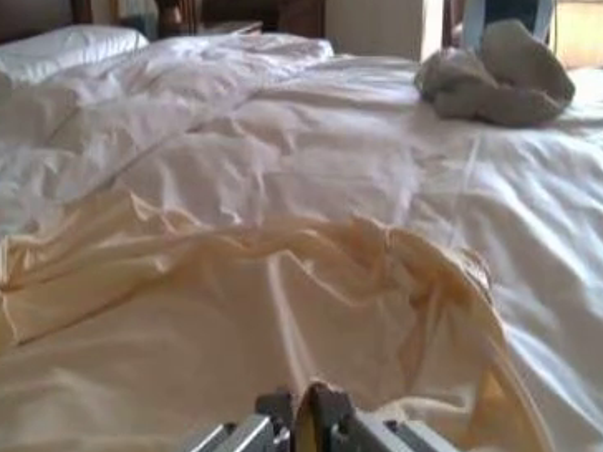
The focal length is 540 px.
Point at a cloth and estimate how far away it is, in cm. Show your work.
Pixel: (471, 85)
Opposite edges: (439, 114), (552, 56)
Span in pixels = sqrt((552 - 439)**2 + (114 - 56)**2) = 127 px
Physical span ~ 28.2 cm
Distance = focal length * physical span / span in pixels = 540 * 28.2 / 127 = 119.9 cm
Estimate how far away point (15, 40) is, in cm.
202.8
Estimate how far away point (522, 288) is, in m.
0.65
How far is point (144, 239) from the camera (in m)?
0.78
